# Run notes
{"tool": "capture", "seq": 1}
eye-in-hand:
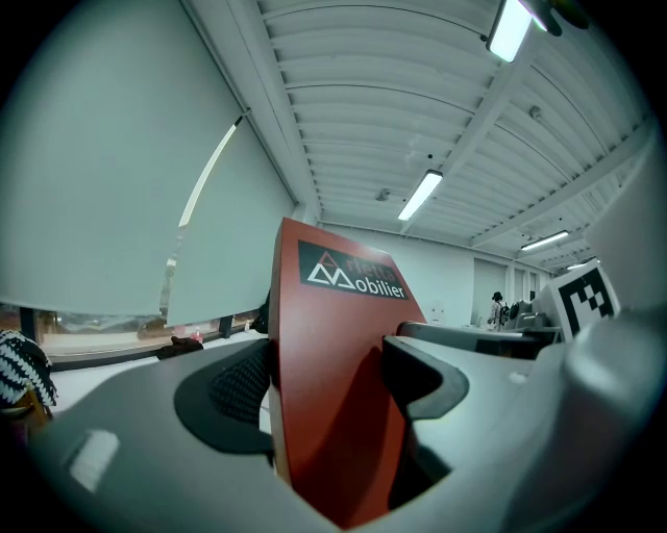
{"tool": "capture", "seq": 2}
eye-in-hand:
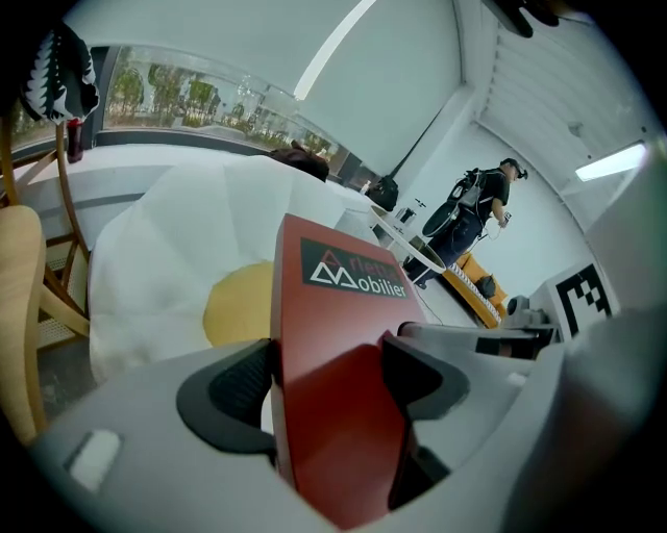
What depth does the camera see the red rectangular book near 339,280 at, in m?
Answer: 0.1 metres.
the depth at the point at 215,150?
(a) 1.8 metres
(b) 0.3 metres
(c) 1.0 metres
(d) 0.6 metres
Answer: (d)
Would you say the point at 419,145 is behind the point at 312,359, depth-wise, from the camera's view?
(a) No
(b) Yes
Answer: (b)
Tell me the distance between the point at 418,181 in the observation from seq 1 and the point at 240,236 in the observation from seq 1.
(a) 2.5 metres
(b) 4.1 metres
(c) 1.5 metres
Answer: (a)
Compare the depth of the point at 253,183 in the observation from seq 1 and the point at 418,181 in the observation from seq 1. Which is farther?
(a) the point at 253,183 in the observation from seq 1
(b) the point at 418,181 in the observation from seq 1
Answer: (b)
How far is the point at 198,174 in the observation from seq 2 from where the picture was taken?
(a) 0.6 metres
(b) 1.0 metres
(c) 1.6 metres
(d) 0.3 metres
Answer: (d)
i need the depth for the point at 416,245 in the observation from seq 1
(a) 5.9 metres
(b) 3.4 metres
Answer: (b)
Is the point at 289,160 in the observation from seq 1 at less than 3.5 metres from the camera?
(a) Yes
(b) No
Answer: (a)
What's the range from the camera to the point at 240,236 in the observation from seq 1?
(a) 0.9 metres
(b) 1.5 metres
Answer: (b)
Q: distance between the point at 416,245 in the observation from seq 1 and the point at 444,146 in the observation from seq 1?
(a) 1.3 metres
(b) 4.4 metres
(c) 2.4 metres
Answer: (c)
